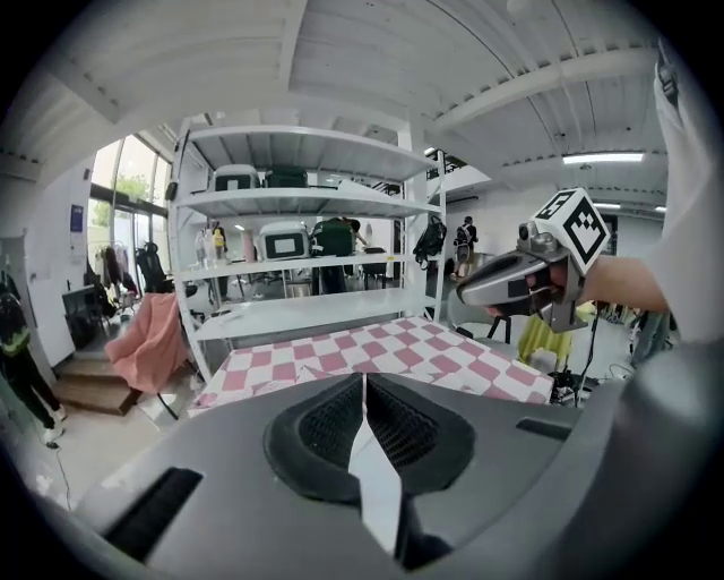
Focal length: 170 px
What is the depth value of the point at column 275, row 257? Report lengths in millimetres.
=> 977 mm
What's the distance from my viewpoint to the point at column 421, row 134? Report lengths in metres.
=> 1.623 m
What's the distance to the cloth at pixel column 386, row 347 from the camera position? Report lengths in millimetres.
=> 547 mm
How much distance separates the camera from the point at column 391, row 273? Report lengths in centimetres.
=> 411.7 cm
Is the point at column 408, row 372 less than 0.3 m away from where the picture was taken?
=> no
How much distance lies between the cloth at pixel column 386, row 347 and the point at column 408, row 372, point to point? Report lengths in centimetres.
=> 13.7 cm
